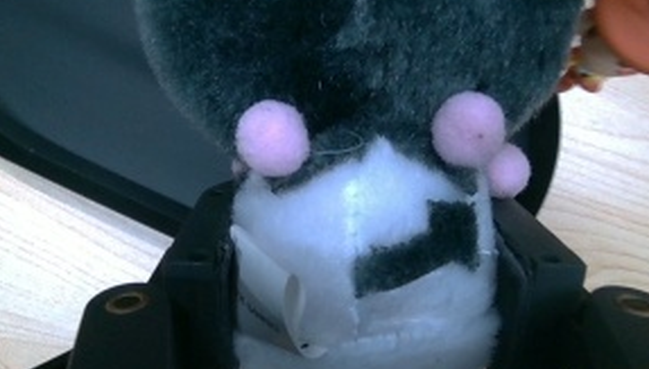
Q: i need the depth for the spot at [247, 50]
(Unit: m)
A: 0.066 meters
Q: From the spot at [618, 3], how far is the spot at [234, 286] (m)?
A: 0.086 meters
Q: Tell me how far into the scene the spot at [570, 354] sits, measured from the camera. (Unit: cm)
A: 7.2 centimeters
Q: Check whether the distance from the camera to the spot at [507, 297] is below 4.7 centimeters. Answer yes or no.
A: no
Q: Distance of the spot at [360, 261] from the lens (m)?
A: 0.069 meters
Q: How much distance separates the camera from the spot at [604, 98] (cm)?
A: 23.6 centimeters
